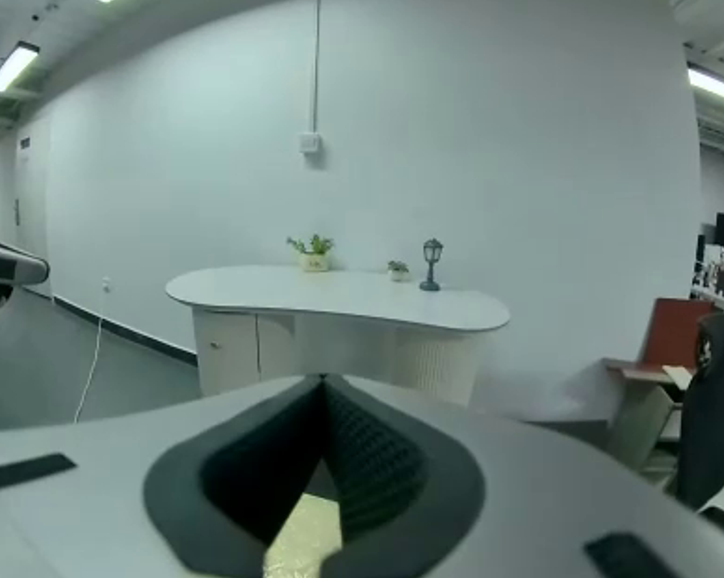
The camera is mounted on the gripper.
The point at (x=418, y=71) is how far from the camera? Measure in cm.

104.0

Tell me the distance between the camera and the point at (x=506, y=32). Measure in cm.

92.6

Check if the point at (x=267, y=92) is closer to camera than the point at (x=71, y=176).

yes

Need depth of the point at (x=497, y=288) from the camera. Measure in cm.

122.8

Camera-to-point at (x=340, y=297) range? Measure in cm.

92.9

